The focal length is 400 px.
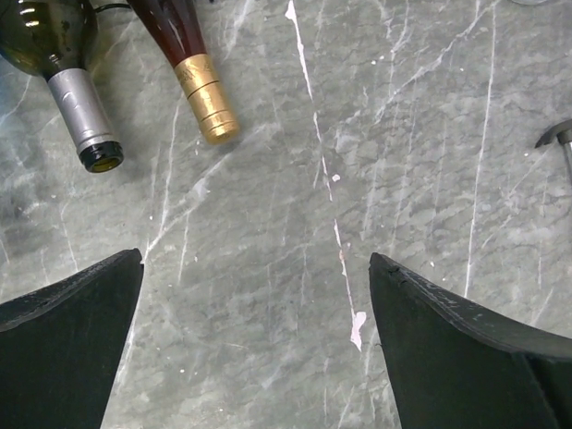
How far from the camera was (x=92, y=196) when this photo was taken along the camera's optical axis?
31.9 cm

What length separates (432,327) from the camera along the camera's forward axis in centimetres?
9.2

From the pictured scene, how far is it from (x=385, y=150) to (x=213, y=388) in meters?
0.258

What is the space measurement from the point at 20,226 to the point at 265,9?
0.936 feet

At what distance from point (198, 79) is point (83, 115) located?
0.084 m

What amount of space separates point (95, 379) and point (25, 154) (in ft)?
0.898

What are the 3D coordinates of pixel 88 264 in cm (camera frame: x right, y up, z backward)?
(-15.8, -4.0, -31.2)

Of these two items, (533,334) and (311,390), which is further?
(311,390)

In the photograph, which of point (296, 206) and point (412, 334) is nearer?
point (412, 334)

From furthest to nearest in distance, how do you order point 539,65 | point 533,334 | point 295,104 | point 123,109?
point 539,65
point 295,104
point 123,109
point 533,334

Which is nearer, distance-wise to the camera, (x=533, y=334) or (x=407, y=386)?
(x=533, y=334)

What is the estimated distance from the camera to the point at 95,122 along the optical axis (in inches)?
10.31

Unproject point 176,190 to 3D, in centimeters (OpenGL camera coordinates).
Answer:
(-9.2, 2.0, -33.3)

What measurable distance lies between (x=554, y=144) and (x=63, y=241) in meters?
0.474

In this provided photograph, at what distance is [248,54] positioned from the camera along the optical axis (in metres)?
0.362

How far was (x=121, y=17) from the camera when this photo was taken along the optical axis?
0.343 meters

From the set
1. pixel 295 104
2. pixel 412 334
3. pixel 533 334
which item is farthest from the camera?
pixel 295 104

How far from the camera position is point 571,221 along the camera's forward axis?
0.406m

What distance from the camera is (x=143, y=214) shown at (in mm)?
325

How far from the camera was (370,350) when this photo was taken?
348 mm

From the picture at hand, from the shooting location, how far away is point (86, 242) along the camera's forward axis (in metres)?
0.313

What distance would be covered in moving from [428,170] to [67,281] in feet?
1.123

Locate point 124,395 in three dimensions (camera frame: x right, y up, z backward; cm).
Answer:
(-12.6, -14.1, -30.5)
